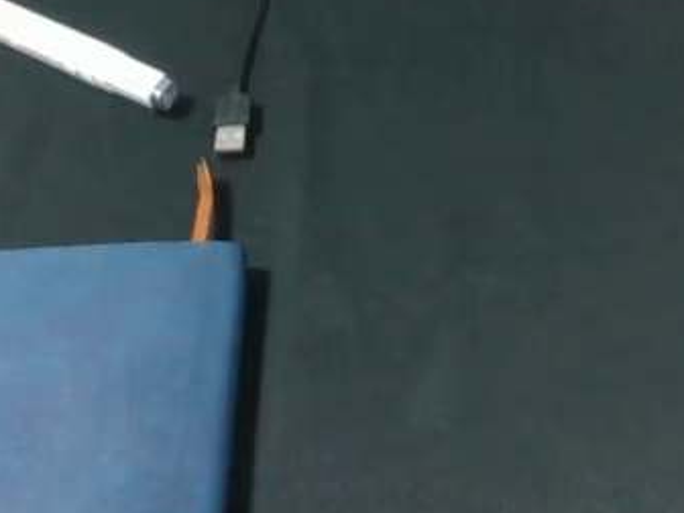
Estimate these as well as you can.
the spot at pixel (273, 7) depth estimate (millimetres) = 552
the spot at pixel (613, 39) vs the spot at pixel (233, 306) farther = spot at pixel (613, 39)
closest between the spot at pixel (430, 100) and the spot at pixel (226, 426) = spot at pixel (226, 426)
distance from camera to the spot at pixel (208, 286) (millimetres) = 442
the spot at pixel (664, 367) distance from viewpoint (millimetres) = 426
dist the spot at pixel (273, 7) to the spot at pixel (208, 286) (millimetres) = 166
